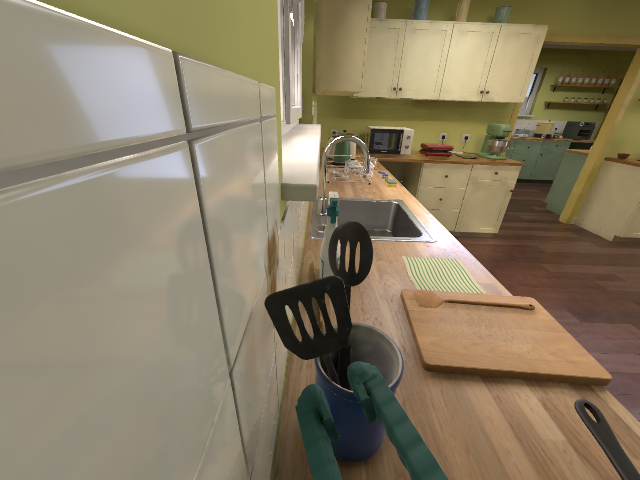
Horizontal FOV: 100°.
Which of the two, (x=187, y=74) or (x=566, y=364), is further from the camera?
(x=566, y=364)

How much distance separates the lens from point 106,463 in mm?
75

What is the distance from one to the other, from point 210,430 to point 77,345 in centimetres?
12.3

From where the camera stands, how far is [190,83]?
0.115m

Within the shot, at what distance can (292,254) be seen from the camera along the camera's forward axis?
61.5cm

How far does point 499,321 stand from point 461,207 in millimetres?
2731

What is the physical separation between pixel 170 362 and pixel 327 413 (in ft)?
0.679

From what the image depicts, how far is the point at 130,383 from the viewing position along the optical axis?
0.083m

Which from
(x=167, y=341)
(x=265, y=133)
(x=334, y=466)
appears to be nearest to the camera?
(x=167, y=341)

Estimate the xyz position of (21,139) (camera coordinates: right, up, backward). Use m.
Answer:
(-0.056, 0.019, -0.051)

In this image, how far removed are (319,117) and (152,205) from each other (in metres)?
3.435

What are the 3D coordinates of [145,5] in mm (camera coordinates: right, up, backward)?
(-60, 81, -93)

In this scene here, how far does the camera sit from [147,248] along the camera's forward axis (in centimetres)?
9.0

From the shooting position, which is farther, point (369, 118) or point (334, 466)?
point (369, 118)

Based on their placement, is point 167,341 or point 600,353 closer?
point 167,341

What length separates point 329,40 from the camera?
1.688 m

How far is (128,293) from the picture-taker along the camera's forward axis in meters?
0.081

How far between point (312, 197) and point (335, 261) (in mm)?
117

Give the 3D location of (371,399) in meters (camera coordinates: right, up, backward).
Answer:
(0.051, -0.158, -0.267)

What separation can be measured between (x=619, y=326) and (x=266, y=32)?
9.666 ft

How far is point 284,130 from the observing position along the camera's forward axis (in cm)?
107.4

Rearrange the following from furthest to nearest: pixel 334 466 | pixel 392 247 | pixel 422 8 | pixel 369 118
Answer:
1. pixel 369 118
2. pixel 422 8
3. pixel 392 247
4. pixel 334 466

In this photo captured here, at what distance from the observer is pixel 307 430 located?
255 millimetres
